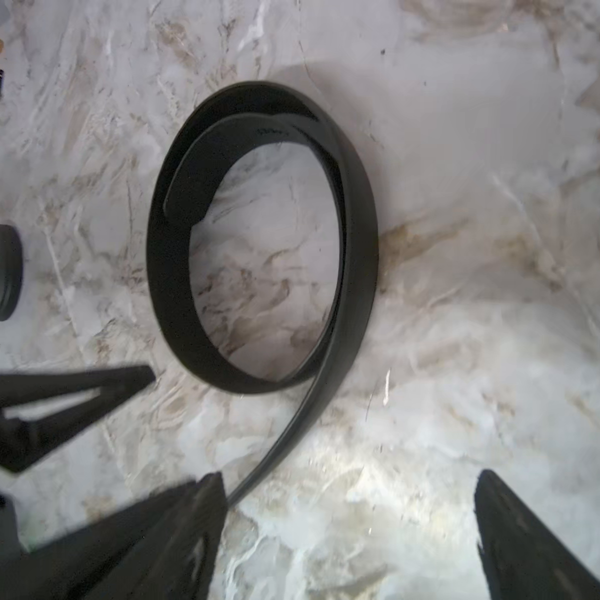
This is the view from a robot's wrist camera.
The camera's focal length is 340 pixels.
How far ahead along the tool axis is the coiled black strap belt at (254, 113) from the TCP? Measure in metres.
0.170 metres
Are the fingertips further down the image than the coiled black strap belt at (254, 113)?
yes
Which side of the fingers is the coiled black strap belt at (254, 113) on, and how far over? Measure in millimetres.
60 millimetres to the left
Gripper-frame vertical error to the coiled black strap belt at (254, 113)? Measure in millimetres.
90 millimetres up
